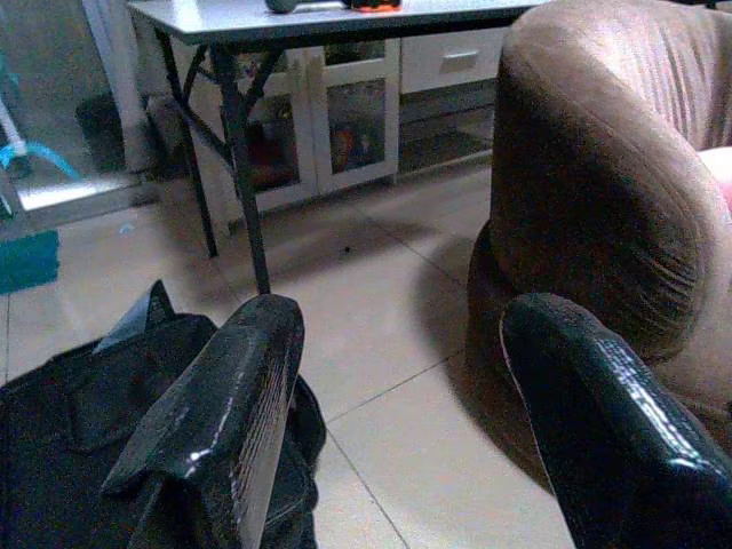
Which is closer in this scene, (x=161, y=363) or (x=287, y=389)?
(x=287, y=389)

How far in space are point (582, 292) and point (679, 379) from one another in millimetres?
153

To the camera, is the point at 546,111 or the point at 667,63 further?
the point at 667,63

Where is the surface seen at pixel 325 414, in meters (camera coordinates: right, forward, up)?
(-0.092, 0.958, -0.289)

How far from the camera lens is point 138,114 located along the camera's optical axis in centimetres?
146.5

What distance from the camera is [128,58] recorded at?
1.39 m

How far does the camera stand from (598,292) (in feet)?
1.95

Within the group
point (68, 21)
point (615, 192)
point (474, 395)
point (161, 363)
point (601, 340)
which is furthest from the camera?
point (68, 21)

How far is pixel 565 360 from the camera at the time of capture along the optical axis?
7.4 centimetres

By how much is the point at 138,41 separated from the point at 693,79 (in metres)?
1.41

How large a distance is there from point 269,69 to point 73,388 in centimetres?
62.2

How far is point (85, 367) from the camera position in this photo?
2.543 ft

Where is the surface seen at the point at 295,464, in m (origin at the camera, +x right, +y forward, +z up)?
(-0.098, 0.614, -0.252)

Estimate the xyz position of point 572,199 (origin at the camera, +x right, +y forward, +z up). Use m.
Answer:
(0.252, 0.583, 0.092)

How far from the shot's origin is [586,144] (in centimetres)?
54.3

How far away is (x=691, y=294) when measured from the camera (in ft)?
1.70

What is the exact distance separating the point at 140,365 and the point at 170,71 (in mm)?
756

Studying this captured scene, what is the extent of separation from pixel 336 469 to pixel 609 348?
2.846 ft

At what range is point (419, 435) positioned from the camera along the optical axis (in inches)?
36.09

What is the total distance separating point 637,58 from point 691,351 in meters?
0.53

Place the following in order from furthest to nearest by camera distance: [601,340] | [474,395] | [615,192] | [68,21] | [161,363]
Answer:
[68,21] → [474,395] → [161,363] → [615,192] → [601,340]

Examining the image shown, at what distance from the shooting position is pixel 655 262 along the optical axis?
51.9 cm

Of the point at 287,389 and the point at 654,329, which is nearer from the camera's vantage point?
the point at 287,389
